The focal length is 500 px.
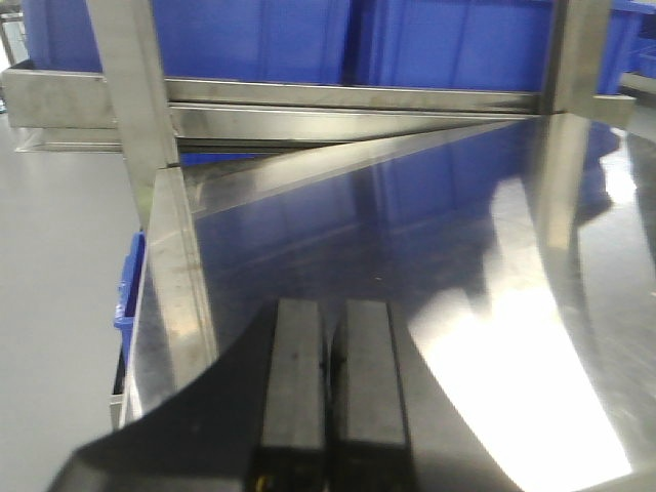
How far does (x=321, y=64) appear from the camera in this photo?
719mm

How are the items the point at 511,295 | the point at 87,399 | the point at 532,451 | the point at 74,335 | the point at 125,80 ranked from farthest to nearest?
the point at 74,335, the point at 87,399, the point at 125,80, the point at 511,295, the point at 532,451

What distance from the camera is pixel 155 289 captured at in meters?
0.387

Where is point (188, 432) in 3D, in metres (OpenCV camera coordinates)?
(-0.017, 0.027, 0.067)

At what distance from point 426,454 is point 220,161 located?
0.618 metres

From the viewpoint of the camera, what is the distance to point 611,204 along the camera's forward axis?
1.629 feet

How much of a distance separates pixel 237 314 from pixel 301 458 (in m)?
0.294

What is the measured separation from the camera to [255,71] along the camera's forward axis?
0.713 m

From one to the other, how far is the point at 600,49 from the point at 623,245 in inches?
16.44

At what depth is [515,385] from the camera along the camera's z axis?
0.289m

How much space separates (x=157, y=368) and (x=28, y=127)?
46.0cm

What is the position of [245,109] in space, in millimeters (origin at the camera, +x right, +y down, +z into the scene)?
(-92, -150, 661)

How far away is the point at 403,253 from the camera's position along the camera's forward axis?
423mm

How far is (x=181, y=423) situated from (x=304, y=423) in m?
0.017

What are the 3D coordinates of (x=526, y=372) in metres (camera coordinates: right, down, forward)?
(0.123, 0.087, 0.298)

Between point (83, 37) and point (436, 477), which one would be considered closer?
point (436, 477)

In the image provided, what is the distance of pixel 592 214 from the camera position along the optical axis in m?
0.478

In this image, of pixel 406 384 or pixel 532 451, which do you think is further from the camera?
pixel 532 451

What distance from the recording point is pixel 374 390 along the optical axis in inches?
3.20

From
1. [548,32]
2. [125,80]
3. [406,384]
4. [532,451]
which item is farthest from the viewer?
[548,32]

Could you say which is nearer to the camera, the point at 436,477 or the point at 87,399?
the point at 436,477

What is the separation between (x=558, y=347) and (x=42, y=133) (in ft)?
2.040

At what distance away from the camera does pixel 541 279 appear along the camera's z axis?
386mm
